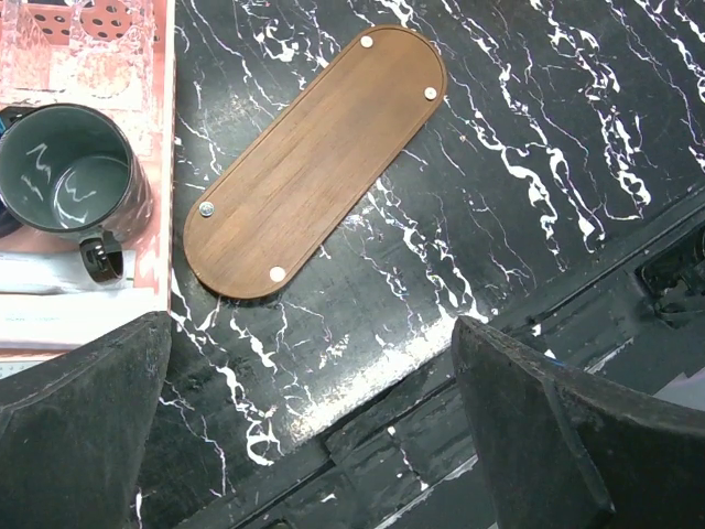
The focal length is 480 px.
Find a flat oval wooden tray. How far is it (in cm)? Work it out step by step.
Pixel: (315, 160)
Edges: (273, 120), (357, 202)
Apparent size = sqrt((357 - 273)^2 + (202 - 120)^2) = 117 px
Real size: about 10.1 cm
Distance = focal length * real size / apparent size = 480 * 10.1 / 117 = 41.4 cm
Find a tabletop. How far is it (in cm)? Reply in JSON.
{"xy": [563, 143], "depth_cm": 48.7}
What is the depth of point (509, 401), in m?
0.106
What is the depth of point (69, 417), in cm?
9.0
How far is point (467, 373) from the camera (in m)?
0.134
